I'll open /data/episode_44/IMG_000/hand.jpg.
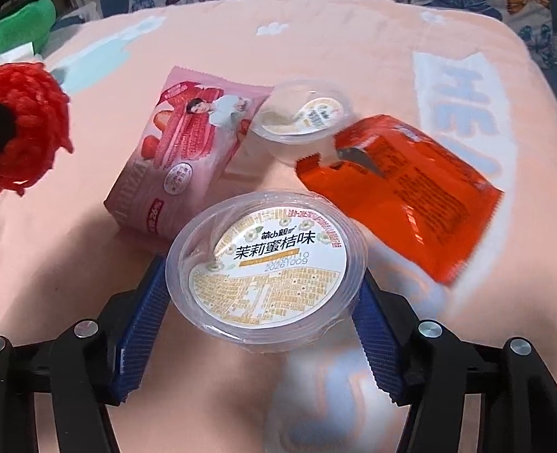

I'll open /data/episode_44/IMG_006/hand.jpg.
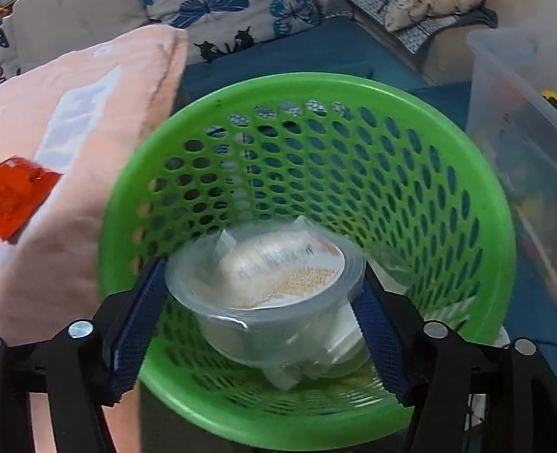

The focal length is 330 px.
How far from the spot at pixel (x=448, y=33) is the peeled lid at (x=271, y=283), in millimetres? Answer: 803 mm
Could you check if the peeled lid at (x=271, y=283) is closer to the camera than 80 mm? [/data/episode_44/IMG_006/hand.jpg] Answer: no
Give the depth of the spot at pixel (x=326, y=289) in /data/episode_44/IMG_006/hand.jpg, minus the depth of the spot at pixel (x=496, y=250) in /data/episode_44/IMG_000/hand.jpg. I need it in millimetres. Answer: -60 mm
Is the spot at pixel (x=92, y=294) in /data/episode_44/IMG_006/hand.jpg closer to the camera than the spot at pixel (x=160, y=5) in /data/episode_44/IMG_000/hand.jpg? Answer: yes
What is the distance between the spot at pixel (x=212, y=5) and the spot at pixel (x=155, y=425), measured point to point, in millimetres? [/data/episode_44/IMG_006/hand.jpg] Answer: 1115 mm
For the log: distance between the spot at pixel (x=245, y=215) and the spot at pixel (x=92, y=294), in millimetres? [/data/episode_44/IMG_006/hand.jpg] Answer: 203 mm
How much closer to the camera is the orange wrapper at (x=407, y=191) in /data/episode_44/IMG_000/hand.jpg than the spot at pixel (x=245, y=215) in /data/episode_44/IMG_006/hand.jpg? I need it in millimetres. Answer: 185 mm
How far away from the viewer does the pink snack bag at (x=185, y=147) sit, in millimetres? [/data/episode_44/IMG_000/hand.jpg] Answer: 182 mm
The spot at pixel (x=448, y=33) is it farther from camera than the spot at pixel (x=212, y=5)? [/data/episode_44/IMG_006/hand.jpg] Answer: no
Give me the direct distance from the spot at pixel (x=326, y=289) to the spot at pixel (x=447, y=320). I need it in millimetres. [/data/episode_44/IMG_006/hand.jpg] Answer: 143 mm
